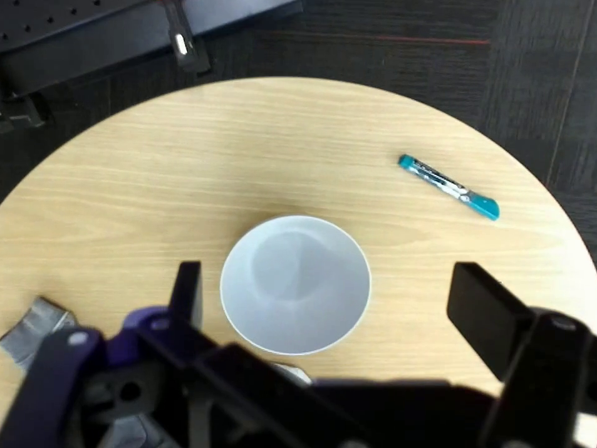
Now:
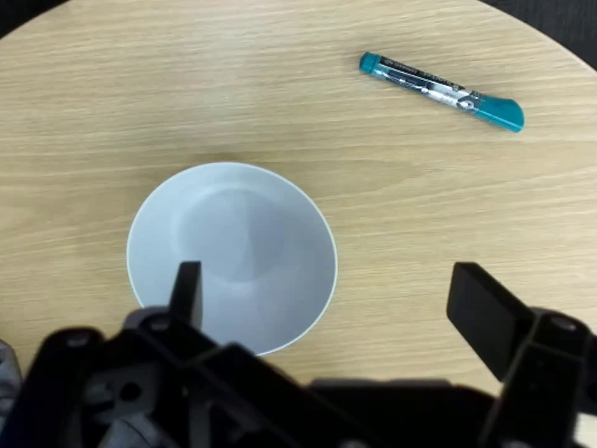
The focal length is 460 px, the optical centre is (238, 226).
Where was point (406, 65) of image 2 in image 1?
[429, 167]
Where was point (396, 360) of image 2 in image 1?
[387, 370]
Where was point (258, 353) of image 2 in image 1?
[307, 353]
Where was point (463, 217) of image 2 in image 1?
[450, 272]
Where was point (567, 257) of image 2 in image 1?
hidden
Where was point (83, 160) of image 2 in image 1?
[186, 195]
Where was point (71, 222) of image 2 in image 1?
[165, 240]
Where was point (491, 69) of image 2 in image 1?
[482, 177]
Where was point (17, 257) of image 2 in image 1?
[114, 262]
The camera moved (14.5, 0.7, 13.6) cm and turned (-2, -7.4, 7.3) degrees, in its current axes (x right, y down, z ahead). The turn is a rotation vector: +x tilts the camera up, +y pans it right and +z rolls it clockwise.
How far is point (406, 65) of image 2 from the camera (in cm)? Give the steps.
Same point in image 1: (429, 167)
Lens distortion: small
Without the rotation = (429, 167) rotated by (2, 7.4, -7.3) degrees = (493, 117)
Parallax in x = 493 - 406 = 87 px
Pixels from centre = 493 - 238 = 255 px
Depth = (focal length × move right - pixels from centre × move ahead) / parallax = (460 × 14.5 - 255 × 13.6) / 87 = (6670 - 3468) / 87 = 3202 / 87 = 36.8 cm
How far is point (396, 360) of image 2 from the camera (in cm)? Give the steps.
Same point in image 1: (387, 370)
Lens distortion: small
Without the rotation = (387, 370) rotated by (2, 7.4, -7.3) degrees = (471, 335)
Parallax in x = 471 - 396 = 75 px
Pixels from centre = 471 - 238 = 233 px
Depth = (focal length × move right - pixels from centre × move ahead) / parallax = (460 × 14.5 - 233 × 13.6) / 75 = (6670 - 3168.8) / 75 = 3501.2 / 75 = 46.7 cm
